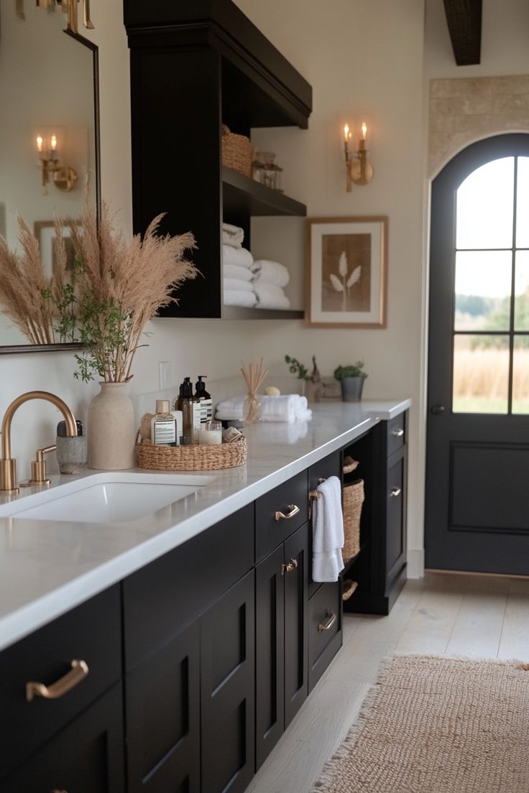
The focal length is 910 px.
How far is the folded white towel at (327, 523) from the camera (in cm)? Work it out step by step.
Opposite edges: (327, 478), (327, 583)
Real size ≈ 35.3 cm
Size in the image = 583 - 478 = 105 px
Depth = focal length * real size / size in the image = 910 * 35.3 / 105 = 305.9 cm
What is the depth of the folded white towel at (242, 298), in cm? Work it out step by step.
Opposite edges: (223, 297), (256, 300)
Real size ≈ 13.2 cm
Size in the image = sqrt((256 - 223)^2 + (300 - 297)^2) = 33 px
Depth = focal length * real size / size in the image = 910 * 13.2 / 33 = 364.0 cm
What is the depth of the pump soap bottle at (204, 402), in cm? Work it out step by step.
Opposite edges: (198, 376), (209, 421)
Real size ≈ 15.8 cm
Size in the image = sqrt((209 - 198)^2 + (421 - 376)^2) = 46 px
Depth = focal length * real size / size in the image = 910 * 15.8 / 46 = 312.6 cm
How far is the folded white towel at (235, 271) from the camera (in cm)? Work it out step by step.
Opposite edges: (222, 270), (252, 275)
Real size ≈ 11.9 cm
Size in the image = sqrt((252 - 222)^2 + (275 - 270)^2) = 30 px
Depth = focal length * real size / size in the image = 910 * 11.9 / 30 = 361.0 cm
